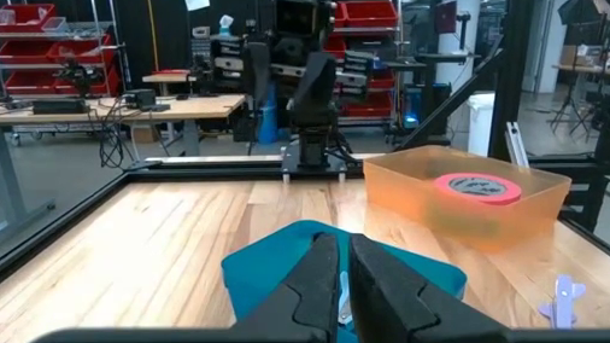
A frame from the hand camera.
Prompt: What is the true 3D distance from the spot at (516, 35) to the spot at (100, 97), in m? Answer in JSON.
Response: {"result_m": 2.44}

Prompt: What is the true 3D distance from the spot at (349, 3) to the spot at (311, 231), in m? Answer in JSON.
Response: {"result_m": 4.07}

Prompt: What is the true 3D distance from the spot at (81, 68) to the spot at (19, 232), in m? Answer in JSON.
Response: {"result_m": 1.13}

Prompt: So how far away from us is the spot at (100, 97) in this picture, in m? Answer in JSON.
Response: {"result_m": 2.46}

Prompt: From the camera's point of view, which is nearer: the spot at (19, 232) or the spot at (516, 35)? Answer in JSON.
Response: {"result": "spot at (516, 35)"}

